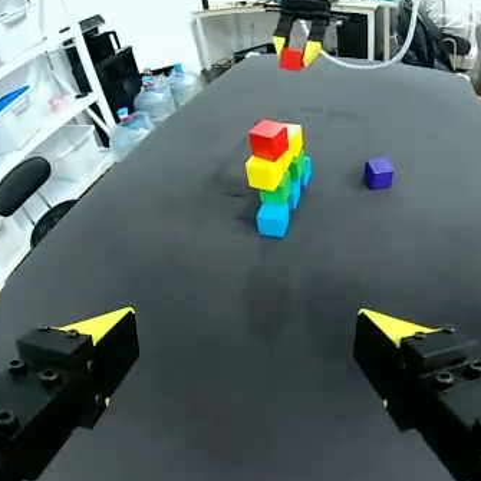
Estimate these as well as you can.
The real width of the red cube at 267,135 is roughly 3.9 cm.
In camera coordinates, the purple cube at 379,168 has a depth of 37.2 cm.
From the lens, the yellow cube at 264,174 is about 31.5 cm away.
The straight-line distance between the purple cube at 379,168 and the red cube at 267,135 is 17.2 cm.
